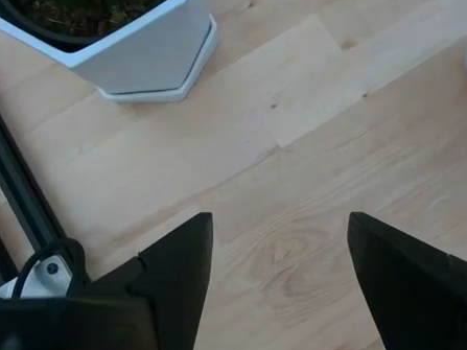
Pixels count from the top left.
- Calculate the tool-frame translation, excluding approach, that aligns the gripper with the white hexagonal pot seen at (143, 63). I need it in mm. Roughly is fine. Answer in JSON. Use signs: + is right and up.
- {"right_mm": -84, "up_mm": 46}
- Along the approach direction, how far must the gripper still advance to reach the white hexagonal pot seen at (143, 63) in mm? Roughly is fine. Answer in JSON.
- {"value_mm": 141}
